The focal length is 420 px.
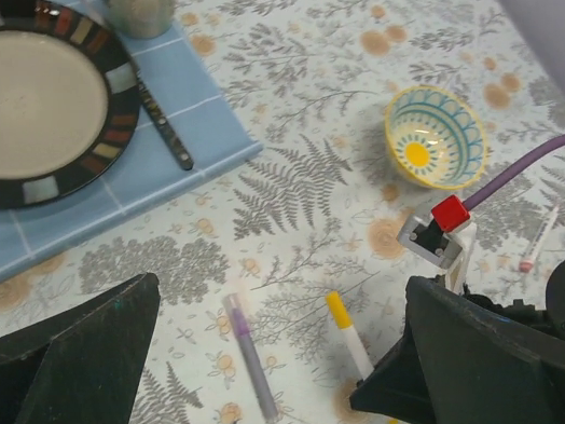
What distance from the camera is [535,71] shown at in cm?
61.3

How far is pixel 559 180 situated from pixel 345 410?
413 millimetres

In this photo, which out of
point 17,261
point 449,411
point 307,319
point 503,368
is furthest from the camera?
point 307,319

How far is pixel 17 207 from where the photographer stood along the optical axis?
1.159ft

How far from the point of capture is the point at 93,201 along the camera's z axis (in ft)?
1.29

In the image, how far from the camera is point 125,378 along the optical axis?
0.388 ft

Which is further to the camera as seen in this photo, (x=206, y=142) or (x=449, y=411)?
(x=206, y=142)

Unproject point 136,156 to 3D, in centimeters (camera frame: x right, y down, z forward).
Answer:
(-14.3, -5.4, 41.9)

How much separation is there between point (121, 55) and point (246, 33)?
0.505ft

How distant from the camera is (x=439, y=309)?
11.8cm

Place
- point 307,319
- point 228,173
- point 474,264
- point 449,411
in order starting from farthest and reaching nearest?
point 474,264, point 228,173, point 307,319, point 449,411

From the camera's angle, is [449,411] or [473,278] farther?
[473,278]

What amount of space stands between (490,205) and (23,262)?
1.625 ft

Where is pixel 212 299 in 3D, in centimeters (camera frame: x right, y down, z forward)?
(-6.5, 8.1, 39.0)

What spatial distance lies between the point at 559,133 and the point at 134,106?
55.0 cm

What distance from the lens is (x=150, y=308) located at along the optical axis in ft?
0.46

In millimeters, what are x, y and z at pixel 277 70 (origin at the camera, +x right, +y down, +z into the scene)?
(-5, -164, 502)

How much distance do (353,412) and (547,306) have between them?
23.3cm

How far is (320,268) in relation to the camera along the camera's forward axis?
1.401 ft

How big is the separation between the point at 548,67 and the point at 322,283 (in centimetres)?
50.7

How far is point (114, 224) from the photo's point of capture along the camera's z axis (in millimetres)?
392

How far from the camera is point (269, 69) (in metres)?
0.50

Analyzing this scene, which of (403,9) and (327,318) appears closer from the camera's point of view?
(327,318)
